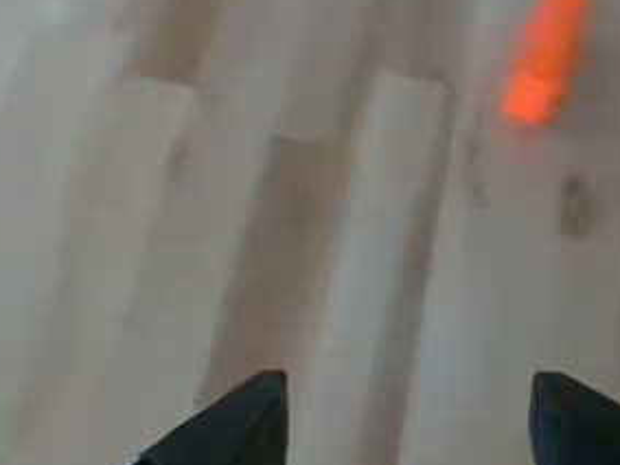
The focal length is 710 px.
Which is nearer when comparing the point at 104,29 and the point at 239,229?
the point at 239,229

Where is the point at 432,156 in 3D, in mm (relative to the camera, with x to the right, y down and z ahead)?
(61, -37, 349)

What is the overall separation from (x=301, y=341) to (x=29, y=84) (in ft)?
0.630

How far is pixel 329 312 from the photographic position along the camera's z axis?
1.034ft

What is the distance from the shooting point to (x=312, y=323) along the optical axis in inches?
12.33

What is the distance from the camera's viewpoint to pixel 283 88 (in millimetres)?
368

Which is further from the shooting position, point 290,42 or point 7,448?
point 290,42

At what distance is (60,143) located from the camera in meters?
0.355

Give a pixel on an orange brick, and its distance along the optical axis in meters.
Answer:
[546,47], 0.338 meters

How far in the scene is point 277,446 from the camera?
0.295 feet

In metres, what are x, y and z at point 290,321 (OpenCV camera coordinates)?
(-0.008, 0.040, 0.313)

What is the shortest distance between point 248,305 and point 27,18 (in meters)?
0.200

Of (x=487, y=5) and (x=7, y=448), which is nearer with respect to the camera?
(x=7, y=448)

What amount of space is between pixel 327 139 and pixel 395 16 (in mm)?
86

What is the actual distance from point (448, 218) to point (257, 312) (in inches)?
3.93

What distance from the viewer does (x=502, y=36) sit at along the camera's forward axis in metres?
0.381

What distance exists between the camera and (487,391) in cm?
29.8

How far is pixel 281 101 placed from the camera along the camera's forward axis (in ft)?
1.194
